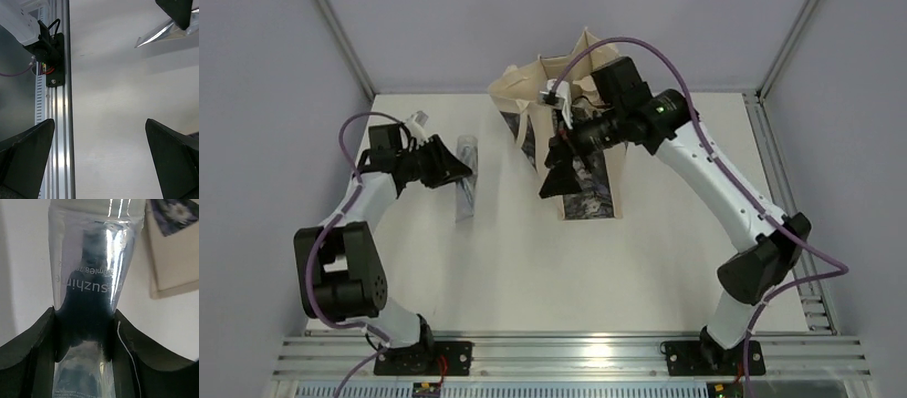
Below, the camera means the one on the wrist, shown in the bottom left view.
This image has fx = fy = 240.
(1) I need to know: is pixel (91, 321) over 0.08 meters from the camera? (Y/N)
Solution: Y
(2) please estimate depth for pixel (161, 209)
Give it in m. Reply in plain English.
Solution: 0.260 meters.
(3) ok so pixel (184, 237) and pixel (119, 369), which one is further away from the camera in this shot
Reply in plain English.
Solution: The farther one is pixel (184, 237).
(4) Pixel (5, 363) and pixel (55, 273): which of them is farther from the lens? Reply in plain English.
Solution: Farther: pixel (55, 273)
